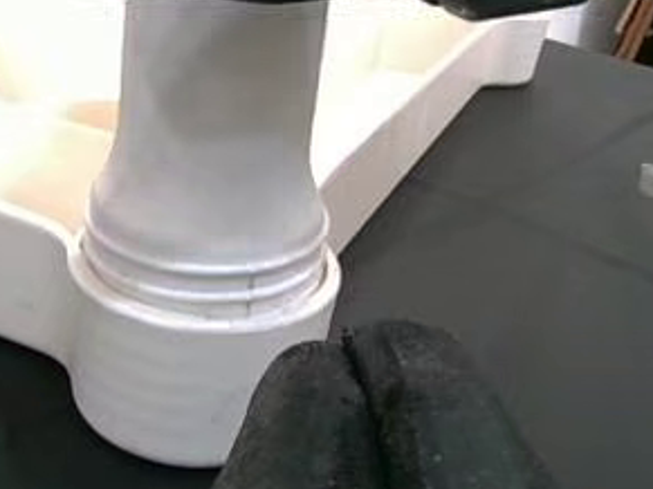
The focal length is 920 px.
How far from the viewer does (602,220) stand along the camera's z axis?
1.265 feet

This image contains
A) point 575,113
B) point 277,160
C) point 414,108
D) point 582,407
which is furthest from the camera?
point 575,113

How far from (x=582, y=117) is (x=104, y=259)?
1.196 feet

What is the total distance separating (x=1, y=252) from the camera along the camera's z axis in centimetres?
22.5

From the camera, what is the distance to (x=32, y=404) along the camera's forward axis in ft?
0.74

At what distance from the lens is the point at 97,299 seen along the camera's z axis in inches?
7.75

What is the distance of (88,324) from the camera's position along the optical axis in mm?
202

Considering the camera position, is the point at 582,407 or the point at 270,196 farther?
the point at 582,407

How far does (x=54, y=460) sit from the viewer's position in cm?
21.0

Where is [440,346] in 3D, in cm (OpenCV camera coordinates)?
(1.0, 0.9, 8.5)

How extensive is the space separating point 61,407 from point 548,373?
5.65 inches

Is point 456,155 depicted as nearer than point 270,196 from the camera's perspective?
No

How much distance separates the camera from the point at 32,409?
0.22 meters

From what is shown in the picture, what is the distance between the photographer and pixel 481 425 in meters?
0.07

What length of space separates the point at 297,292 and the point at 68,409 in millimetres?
72

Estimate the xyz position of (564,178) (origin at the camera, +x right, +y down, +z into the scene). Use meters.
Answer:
(0.108, -0.030, 0.423)

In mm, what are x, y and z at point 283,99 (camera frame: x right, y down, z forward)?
(-9, -29, 183)

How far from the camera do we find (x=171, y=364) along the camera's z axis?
197 millimetres

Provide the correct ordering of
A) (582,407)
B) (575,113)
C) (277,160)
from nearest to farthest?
(277,160), (582,407), (575,113)

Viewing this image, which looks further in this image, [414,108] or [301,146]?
[414,108]

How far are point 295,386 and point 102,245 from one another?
12.8 cm

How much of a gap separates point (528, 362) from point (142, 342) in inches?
5.29
